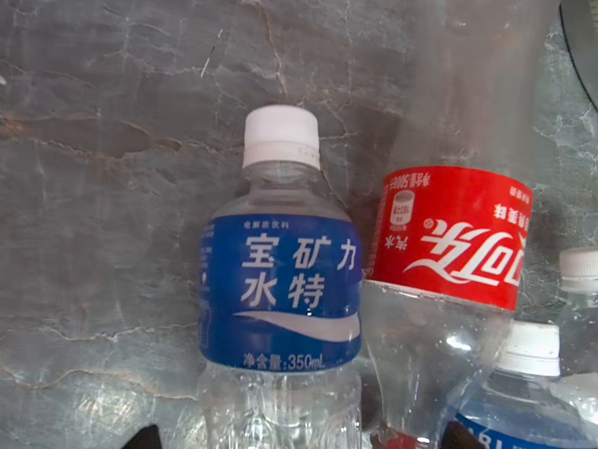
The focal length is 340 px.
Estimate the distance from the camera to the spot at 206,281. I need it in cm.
12.0 centimetres from the camera.
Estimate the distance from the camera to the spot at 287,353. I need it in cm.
10.6 centimetres from the camera.
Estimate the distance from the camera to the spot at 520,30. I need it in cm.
21.3 centimetres from the camera.
